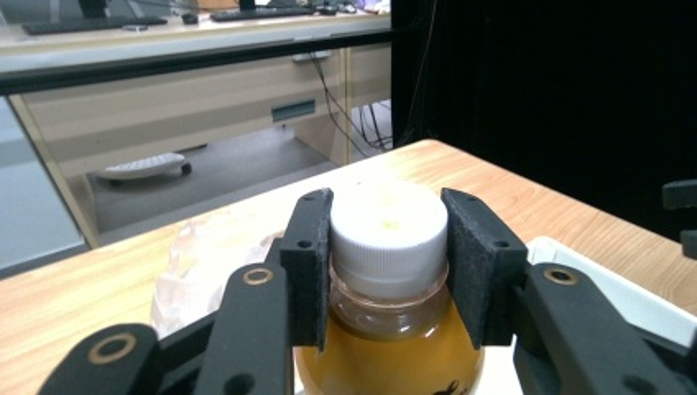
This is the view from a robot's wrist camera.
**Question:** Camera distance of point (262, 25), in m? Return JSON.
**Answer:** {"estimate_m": 1.34}

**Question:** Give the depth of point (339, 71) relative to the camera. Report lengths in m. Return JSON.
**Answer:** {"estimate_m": 1.64}

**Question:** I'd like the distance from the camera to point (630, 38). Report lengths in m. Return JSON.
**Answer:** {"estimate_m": 1.07}

